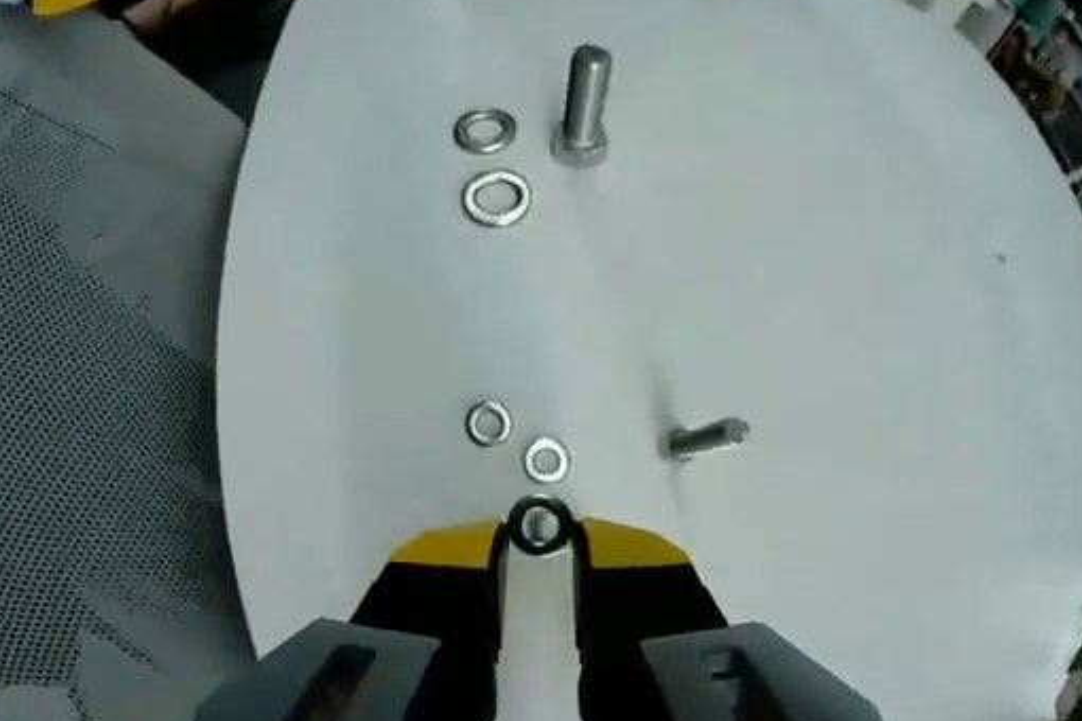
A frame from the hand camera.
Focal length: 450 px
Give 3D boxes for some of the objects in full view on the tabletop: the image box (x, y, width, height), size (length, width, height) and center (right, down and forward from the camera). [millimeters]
silver metal bolt: [666, 418, 83, 42]; [12, 7, 63]; [60, 31, 162] mm
silver metal bolt: [552, 45, 61, 123]; [29, 20, 69]; [23, -124, 200] mm

